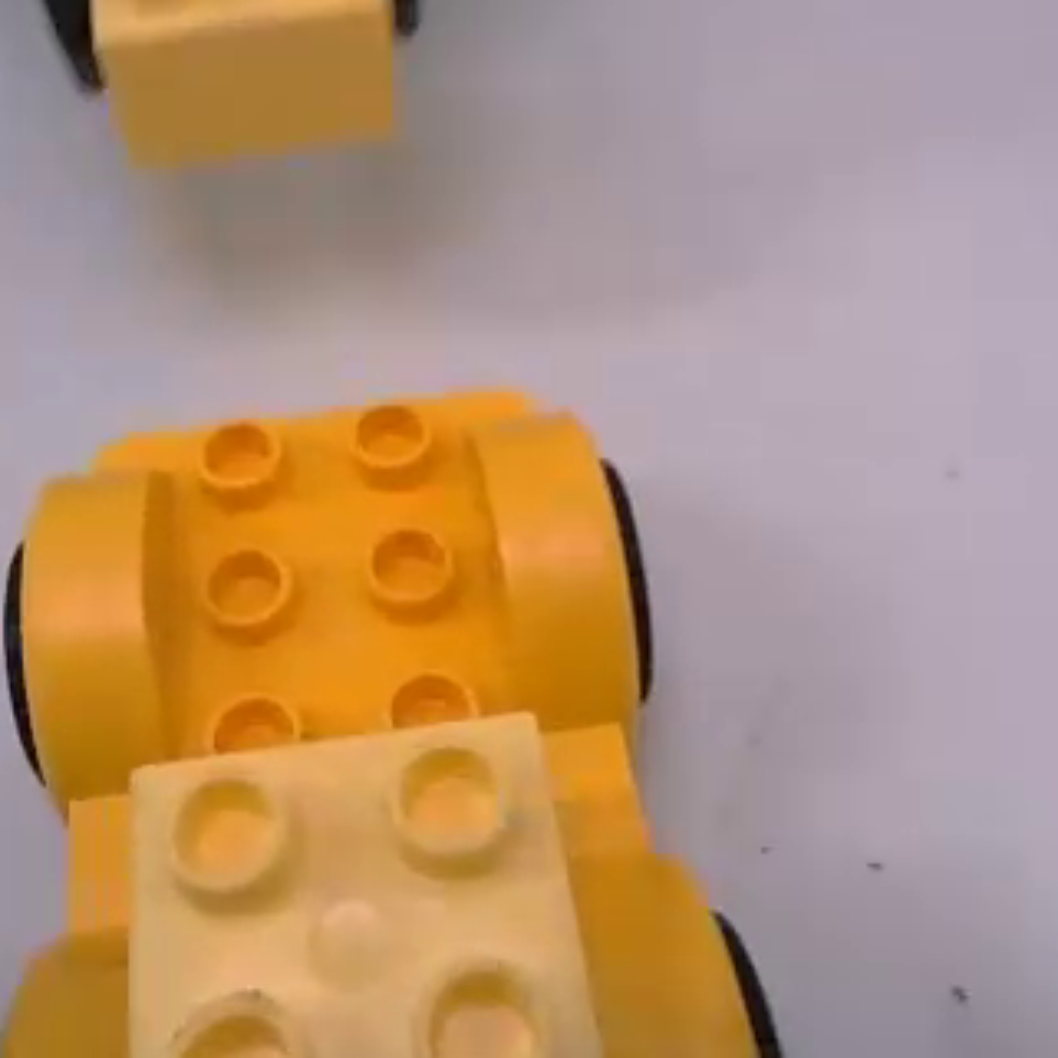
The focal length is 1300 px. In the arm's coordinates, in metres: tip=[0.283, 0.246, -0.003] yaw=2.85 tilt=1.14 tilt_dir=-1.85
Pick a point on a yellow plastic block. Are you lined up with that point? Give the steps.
Yellow plastic block: at (242, 1)
Where the gripper would land, going straight down: (458, 894)
Offset right in the picture ~ -0.023 m
Offset up in the picture ~ 0.093 m
Picture right, in the arm's axes = (cos(yaw), sin(yaw)) = (cos(2.85), sin(2.85)) = (-0.958, 0.287)
Picture up, in the arm's axes = (-sin(yaw), cos(yaw)) = (-0.287, -0.958)
Move = offset right * picture right + offset up * picture up = -0.023 * (-0.958, 0.287) + 0.093 * (-0.287, -0.958) = (-0.005, -0.096) m
Target = tip + move = (0.283, 0.246) + (-0.005, -0.096) = (0.278, 0.150) m
Distance to move = sqrt((-0.005)**2 + (-0.096)**2) = 0.096 m
Lined up (within 0.02 m)? 0.096 >= 0.02, so no
